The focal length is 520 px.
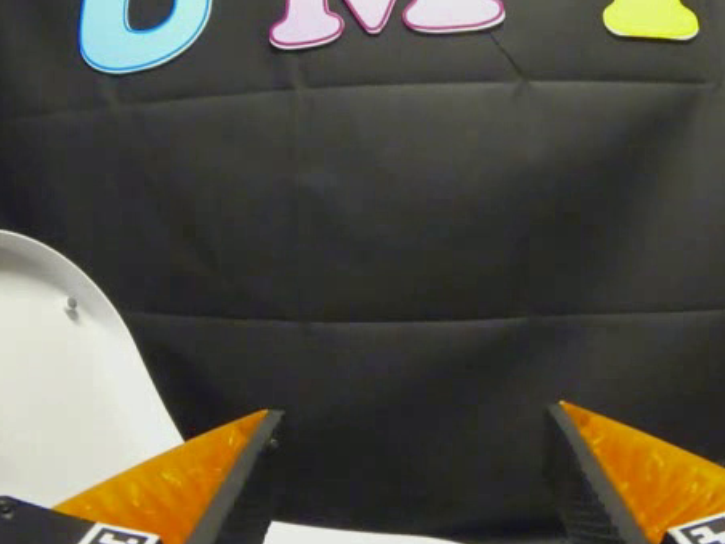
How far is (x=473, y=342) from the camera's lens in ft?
2.535

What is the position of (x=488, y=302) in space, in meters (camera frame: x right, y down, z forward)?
(0.186, 0.055, 0.757)

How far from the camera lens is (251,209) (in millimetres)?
791

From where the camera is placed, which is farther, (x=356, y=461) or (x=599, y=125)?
(x=356, y=461)

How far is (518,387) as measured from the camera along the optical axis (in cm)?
77.5

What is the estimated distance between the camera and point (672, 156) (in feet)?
2.152

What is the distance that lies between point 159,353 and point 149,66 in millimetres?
576

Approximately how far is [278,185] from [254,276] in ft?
0.558

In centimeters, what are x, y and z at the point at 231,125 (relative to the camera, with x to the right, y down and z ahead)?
(-21.1, -25.7, 76.9)

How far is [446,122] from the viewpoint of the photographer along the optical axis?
0.710m

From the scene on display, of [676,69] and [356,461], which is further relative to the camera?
[356,461]

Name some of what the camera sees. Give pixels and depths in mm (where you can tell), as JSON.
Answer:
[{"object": "booth walls", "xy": [401, 251], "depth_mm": 763}, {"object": "toilet lid", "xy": [8, 363]}]

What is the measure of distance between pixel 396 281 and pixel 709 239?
498 mm

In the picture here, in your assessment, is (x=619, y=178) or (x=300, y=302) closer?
(x=619, y=178)

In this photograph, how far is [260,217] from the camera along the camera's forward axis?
2.593 feet

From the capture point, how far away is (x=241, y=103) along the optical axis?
76.0 centimetres

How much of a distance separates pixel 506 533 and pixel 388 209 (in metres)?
0.732

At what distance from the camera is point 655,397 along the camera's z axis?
29.19 inches
